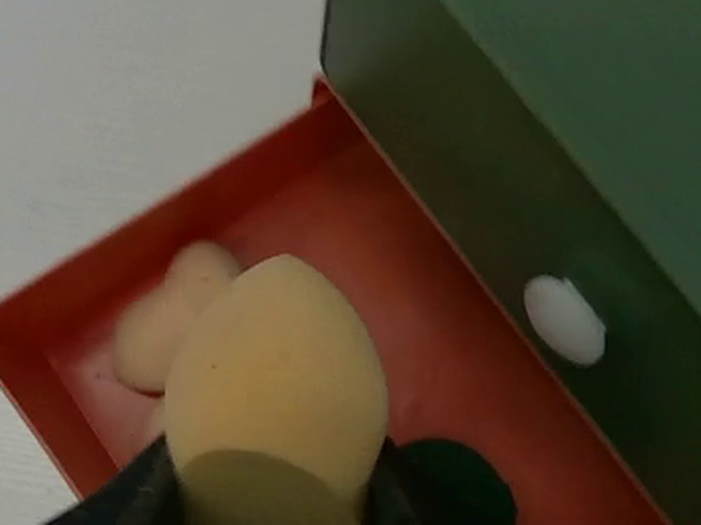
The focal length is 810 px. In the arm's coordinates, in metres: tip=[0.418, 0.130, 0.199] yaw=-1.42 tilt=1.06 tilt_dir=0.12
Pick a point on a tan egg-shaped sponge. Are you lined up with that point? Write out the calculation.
Tan egg-shaped sponge: pixel (270, 410)
Where the gripper would land if lowered straight down: (272, 446)
Error right in the image ≈ 0.000 m
Error up in the image ≈ 0.004 m
Image right, in the arm's axes = (cos(yaw), sin(yaw)) = (cos(-1.42), sin(-1.42)) = (0.150, -0.989)
Image up, in the arm's axes = (-sin(yaw), cos(yaw)) = (0.989, 0.150)
Move = error right × image right + error up × image up = 0.000 × (0.150, -0.989) + 0.004 × (0.989, 0.150) = (0.004, 0.001) m
New position = tip + move = (0.418, 0.130) + (0.004, 0.001) = (0.422, 0.131) m
Length of the move = √(0.004² + 0.001²) = 0.004 m
Lined up (within 0.02 m)? 0.004 < 0.02, so yes
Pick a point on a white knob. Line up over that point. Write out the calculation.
White knob: pixel (565, 318)
Where the gripper would land if lowered straight down: (272, 446)
Error right in the image ≈ 0.063 m
Error up in the image ≈ 0.028 m
Image right, in the arm's axes = (cos(yaw), sin(yaw)) = (cos(-1.42), sin(-1.42)) = (0.150, -0.989)
Image up, in the arm's axes = (-sin(yaw), cos(yaw)) = (0.989, 0.150)
Move = error right × image right + error up × image up = 0.063 × (0.150, -0.989) + 0.028 × (0.989, 0.150) = (0.037, -0.058) m
New position = tip + move = (0.418, 0.130) + (0.037, -0.058) = (0.455, 0.072) m
Length of the move = √(0.037² + (-0.058)²) = 0.069 m
Already lined up (within 0.02 m)? 0.069 ≥ 0.02, so no
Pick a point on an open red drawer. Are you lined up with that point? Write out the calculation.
Open red drawer: pixel (45, 359)
Where the gripper would land if lowered straight down: (272, 446)
Error right in the image ≈ -0.074 m
Error up in the image ≈ 0.039 m
Image right, in the arm's axes = (cos(yaw), sin(yaw)) = (cos(-1.42), sin(-1.42)) = (0.150, -0.989)
Image up, in the arm's axes = (-sin(yaw), cos(yaw)) = (0.989, 0.150)
Move = error right × image right + error up × image up = -0.074 × (0.150, -0.989) + 0.039 × (0.989, 0.150) = (0.027, 0.079) m
New position = tip + move = (0.418, 0.130) + (0.027, 0.079) = (0.445, 0.209) m
Length of the move = √(0.027² + 0.079²) = 0.083 m
Lined up (within 0.02 m)? 0.083 ≥ 0.02, so no
